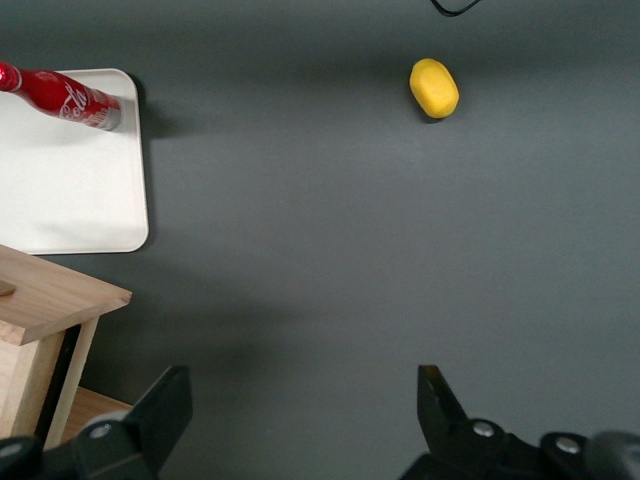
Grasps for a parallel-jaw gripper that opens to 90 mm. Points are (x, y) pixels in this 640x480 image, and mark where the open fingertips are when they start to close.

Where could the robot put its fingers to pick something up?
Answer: [[403, 104], [458, 77]]

